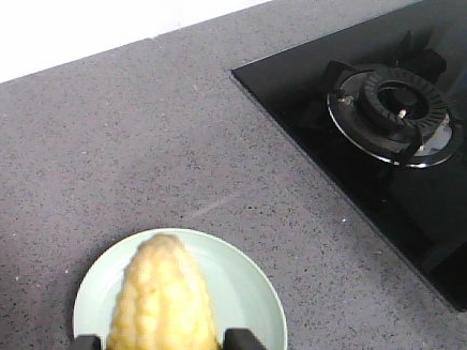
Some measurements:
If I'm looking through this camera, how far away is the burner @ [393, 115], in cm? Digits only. 66.1
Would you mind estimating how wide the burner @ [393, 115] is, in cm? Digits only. 17.6
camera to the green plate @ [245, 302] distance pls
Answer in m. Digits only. 0.517
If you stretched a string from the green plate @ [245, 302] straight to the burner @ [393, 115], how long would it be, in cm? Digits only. 32.8
